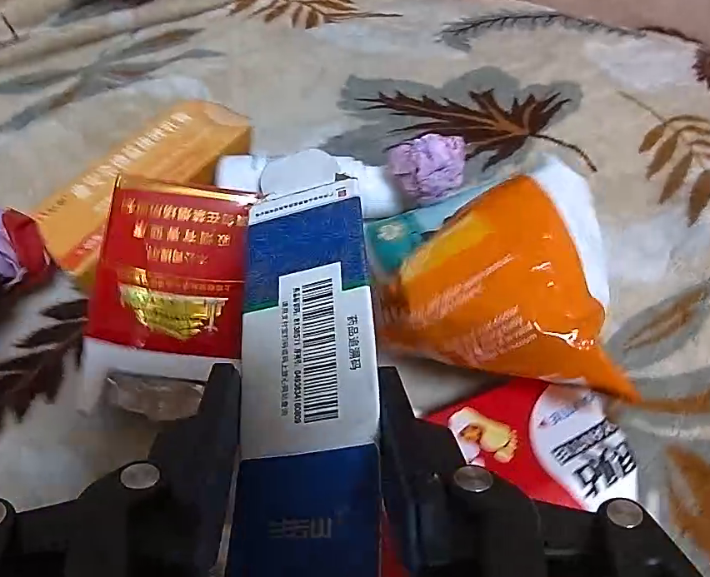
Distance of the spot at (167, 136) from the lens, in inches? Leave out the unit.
8.5

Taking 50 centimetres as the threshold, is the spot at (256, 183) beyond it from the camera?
no

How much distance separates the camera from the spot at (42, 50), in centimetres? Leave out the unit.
32.7

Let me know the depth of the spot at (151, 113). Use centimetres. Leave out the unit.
24.7

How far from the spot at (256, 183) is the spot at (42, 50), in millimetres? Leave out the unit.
289

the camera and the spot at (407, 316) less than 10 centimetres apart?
no

